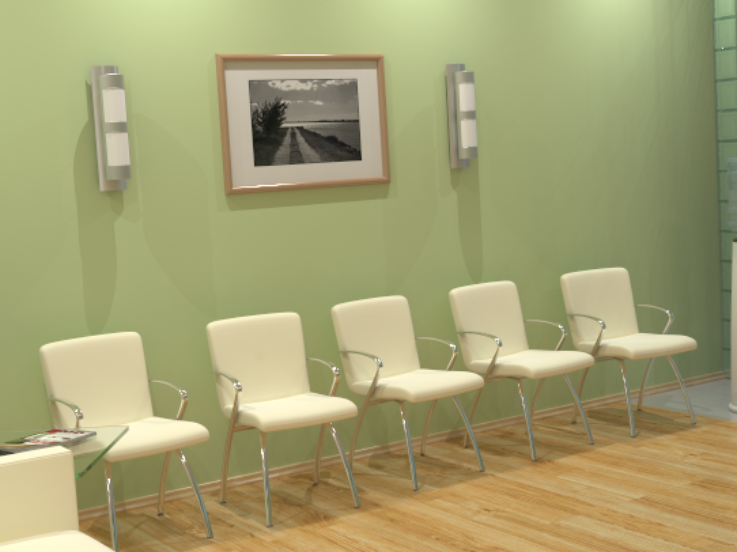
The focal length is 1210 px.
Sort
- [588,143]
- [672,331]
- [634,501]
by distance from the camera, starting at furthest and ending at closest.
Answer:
[672,331] → [588,143] → [634,501]

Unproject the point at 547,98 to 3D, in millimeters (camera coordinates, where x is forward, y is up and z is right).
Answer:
(7180, 1059, 1067)

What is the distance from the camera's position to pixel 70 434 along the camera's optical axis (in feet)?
15.3

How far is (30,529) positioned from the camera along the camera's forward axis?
12.5ft

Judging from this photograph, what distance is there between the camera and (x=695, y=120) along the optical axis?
7899mm

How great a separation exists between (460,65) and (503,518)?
8.75 ft

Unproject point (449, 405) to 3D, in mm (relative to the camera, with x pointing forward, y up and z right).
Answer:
(6883, -741, 462)

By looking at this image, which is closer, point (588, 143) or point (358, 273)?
point (358, 273)

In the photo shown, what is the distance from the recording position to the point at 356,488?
597 cm

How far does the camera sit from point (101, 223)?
5689 millimetres

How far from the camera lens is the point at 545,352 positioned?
6672mm

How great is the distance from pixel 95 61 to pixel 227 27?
2.35 ft

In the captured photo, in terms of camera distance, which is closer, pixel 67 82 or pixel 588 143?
pixel 67 82

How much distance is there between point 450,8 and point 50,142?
2436 mm

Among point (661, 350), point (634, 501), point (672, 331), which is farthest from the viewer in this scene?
point (672, 331)

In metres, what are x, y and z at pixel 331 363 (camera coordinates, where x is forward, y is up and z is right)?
(5.81, -0.42, -0.18)

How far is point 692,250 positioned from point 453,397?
8.46 feet

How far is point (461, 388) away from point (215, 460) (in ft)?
4.23

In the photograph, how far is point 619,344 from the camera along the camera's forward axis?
22.1 ft

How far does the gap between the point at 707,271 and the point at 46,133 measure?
4540 millimetres

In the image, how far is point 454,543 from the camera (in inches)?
198

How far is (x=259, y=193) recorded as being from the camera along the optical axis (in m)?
6.14

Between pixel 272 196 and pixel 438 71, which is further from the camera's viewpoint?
pixel 438 71
